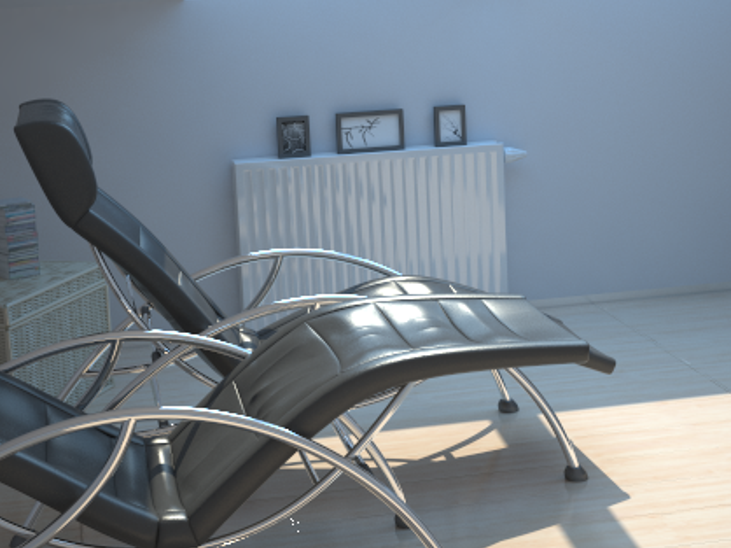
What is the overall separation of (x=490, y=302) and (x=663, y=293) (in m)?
3.08

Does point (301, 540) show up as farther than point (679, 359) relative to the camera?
No

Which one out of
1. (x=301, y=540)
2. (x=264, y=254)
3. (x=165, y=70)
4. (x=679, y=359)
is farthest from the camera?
(x=165, y=70)

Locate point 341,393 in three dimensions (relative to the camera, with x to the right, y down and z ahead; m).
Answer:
(-0.06, 0.29, 3.76)

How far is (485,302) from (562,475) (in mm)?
874

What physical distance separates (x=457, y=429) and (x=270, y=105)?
1940 millimetres

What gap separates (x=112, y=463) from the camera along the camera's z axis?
11.9ft

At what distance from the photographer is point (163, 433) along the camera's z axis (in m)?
4.66

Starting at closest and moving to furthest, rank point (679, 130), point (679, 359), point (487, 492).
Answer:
1. point (487, 492)
2. point (679, 359)
3. point (679, 130)

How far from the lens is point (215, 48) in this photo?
6664 mm

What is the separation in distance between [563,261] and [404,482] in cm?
241

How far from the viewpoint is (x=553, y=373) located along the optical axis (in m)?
6.13

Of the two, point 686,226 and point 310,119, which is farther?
point 686,226

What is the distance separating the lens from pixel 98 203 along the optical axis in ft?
16.4

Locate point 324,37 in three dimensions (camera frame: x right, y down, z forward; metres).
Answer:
(-0.18, -1.03, 6.75)

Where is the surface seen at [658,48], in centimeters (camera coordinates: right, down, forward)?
(134, -103, 705)

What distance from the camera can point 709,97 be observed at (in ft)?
23.4

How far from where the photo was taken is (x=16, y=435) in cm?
396

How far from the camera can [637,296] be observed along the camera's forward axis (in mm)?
7275

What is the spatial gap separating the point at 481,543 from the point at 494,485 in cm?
48

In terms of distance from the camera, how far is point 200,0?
6.61 meters

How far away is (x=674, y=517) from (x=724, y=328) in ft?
7.28

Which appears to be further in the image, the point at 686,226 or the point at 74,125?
the point at 686,226
